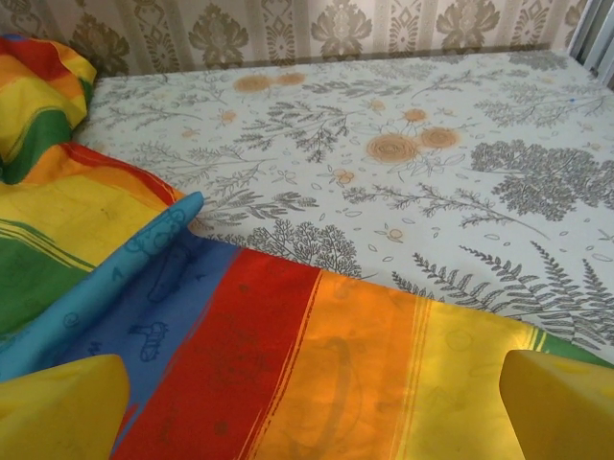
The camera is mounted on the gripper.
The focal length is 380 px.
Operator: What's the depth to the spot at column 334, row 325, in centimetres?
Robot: Approximately 19.3 cm.
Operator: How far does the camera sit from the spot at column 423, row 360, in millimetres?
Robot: I'd estimate 177 mm.
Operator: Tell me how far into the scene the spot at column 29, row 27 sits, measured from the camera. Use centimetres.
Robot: Approximately 41.9 cm.
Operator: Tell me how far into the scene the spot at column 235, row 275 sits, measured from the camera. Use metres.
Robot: 0.217 m.
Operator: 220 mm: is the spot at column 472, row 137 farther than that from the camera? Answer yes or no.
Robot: yes
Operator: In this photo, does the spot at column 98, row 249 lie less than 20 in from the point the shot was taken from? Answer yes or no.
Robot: yes
